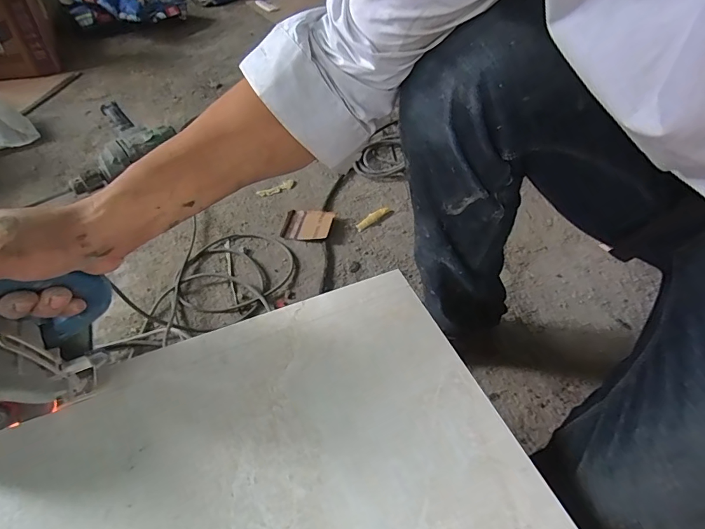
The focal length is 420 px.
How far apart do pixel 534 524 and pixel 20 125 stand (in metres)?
1.592

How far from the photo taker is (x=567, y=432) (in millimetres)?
413

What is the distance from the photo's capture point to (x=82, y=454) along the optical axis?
1.155ft

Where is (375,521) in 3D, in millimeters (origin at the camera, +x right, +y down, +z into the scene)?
(16, 197, 321)

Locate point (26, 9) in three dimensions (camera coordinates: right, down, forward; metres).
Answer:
(-1.097, -0.856, 1.313)

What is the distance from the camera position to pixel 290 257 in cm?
88.4

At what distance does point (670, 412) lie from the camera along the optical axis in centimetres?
37.7

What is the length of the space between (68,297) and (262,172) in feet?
0.666

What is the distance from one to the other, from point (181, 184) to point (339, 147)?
159 mm

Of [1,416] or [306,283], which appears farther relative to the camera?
[306,283]

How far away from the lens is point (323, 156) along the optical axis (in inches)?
16.54

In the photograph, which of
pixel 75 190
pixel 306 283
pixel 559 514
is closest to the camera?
pixel 559 514

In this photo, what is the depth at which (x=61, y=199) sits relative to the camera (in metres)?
0.955

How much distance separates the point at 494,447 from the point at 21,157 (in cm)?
139.7

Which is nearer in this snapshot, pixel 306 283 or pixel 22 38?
pixel 306 283

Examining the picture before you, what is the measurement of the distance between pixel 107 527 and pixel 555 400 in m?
0.639

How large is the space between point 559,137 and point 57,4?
2.070 meters

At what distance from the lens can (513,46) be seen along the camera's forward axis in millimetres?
318

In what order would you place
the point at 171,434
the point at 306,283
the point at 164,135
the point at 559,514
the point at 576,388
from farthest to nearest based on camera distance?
the point at 164,135 → the point at 306,283 → the point at 576,388 → the point at 171,434 → the point at 559,514

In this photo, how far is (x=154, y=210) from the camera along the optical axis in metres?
0.348

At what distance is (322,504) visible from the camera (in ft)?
1.078

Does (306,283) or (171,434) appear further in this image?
(306,283)

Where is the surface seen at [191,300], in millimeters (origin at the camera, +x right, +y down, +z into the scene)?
(-323, 71, 803)
